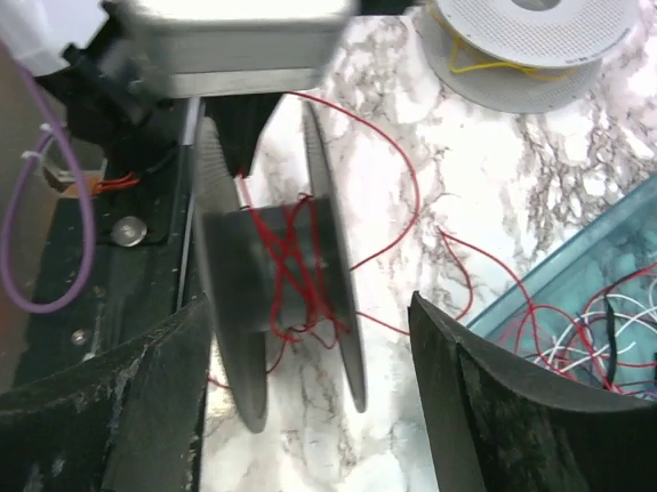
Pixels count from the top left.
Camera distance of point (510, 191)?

Looks like 43.3 cm.

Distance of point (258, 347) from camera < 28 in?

Yes

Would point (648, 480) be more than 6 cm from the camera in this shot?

No

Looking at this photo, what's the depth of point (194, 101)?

It's roughly 47.7 cm from the lens.

